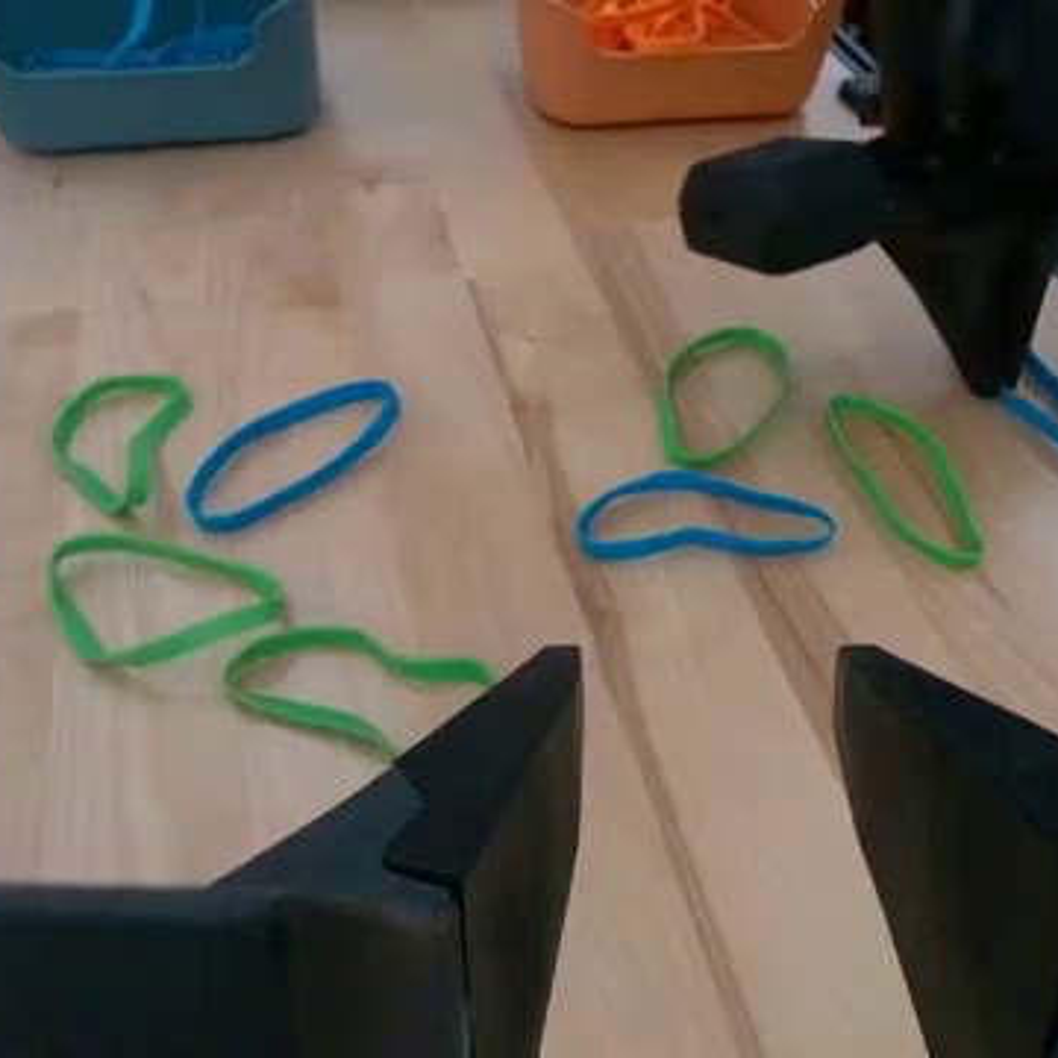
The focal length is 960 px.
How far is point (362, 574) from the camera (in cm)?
27.3
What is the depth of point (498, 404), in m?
0.322
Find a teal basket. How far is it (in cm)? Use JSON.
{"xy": [242, 98], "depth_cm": 40.5}
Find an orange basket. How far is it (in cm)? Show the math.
Location: (595, 86)
Edge pixels: (524, 63), (821, 63)
Size in pixels = 821 - 524 = 297 px
Actual size ~ 13.7 cm
Depth = focal length * actual size / size in pixels = 960 * 13.7 / 297 = 44.3 cm
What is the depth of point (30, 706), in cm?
24.2
